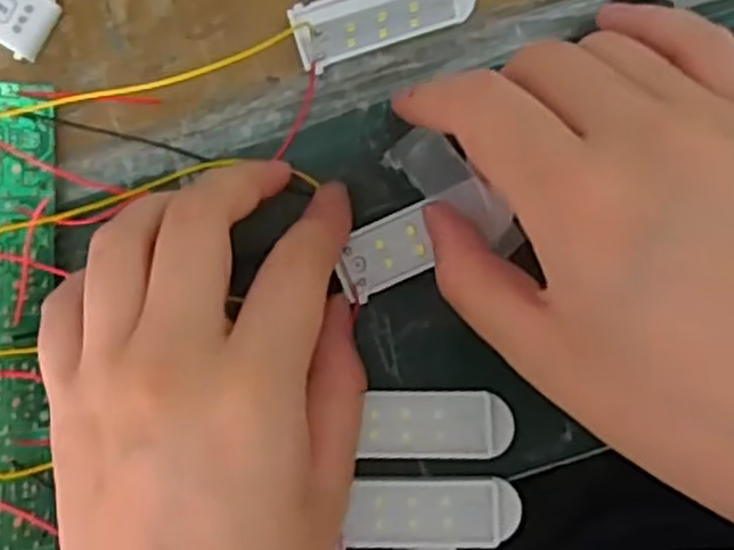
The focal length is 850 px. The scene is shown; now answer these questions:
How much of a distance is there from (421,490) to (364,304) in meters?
0.059

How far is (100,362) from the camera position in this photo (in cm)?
21.0

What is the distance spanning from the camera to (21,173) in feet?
0.806

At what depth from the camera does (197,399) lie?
198mm

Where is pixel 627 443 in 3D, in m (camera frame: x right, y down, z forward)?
(0.060, 0.039, 0.211)

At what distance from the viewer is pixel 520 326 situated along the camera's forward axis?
22.2cm

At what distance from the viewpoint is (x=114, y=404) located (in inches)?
8.13

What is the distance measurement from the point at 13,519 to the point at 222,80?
0.148 m

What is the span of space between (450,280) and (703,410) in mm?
72

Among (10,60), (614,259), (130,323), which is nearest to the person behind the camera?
(614,259)

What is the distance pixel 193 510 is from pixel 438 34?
0.530ft

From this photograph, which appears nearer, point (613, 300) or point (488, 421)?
point (613, 300)

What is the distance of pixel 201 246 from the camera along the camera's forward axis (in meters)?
0.216

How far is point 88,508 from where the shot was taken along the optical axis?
0.686 ft

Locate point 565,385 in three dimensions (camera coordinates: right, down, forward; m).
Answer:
(0.047, 0.026, 0.216)

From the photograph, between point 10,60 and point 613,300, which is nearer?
point 613,300

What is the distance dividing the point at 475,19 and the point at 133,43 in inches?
4.29

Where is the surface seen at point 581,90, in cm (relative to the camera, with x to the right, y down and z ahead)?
(5.1, -4.5, 21.2)

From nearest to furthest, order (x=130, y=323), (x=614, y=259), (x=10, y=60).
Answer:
(x=614, y=259) → (x=130, y=323) → (x=10, y=60)

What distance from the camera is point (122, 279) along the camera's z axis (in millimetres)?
214

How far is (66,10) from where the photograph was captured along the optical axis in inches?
10.18

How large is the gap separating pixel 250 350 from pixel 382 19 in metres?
0.113
